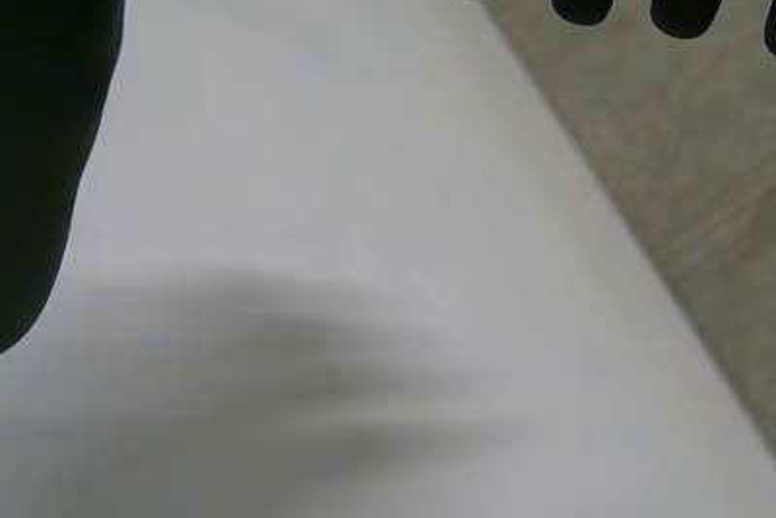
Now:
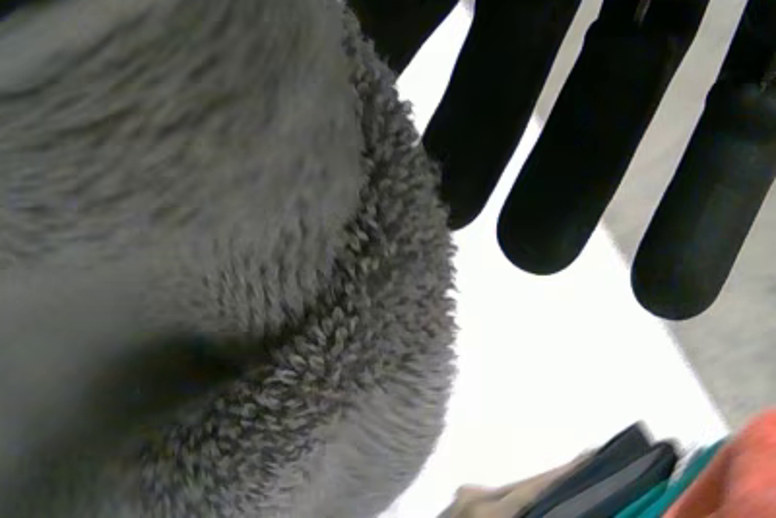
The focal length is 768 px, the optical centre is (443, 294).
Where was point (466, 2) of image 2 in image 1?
[668, 287]
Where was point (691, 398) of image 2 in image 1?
out of view
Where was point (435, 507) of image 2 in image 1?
out of view
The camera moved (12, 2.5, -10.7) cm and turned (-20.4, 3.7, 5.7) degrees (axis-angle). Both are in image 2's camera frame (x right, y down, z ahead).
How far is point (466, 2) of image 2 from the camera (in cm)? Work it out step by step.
Match in image 1: (668, 287)
Lens distortion: small
Corrected for the turn = (668, 287) rotated by (20.4, -3.7, -5.7) degrees = (613, -19)
Shift in x = 613 - 466 = 147 px
Pixels from centre = 613 - 443 = 170 px
Depth = (focal length · move right - pixels from centre · move ahead) / shift = (768 · 12 - 170 · (-10.7)) / 147 = (9216 - (-1819)) / 147 = 11035 / 147 = 75.1 cm
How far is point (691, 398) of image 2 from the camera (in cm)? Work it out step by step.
Match in image 1: out of view, so can't triangulate
Depth ≈ 68.8 cm
